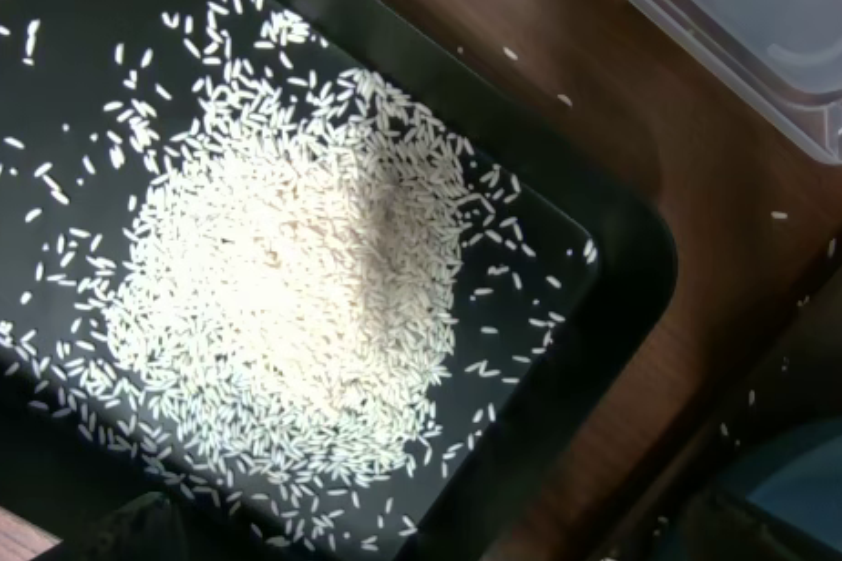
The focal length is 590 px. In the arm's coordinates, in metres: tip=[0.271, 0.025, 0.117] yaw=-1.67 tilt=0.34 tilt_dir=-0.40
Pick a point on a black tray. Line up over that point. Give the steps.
Black tray: at (642, 259)
Spot straight below the gripper: (391, 362)
Error right in the image ≈ 0.084 m
Error up in the image ≈ 0.038 m
Image right, in the arm's axes = (cos(yaw), sin(yaw)) = (cos(-1.67), sin(-1.67)) = (-0.099, -0.995)
Image up, in the arm's axes = (-sin(yaw), cos(yaw)) = (0.995, -0.099)
Move = error right · image right + error up · image up = 0.084 · (-0.099, -0.995) + 0.038 · (0.995, -0.099) = (0.029, -0.087) m
New position = tip + move = (0.271, 0.025) + (0.029, -0.087) = (0.300, -0.062) m
Distance to move = √(0.029² + (-0.087)²) = 0.092 m
Lined up before the move (within 0.02 m)? 0.092 ≥ 0.02, so no
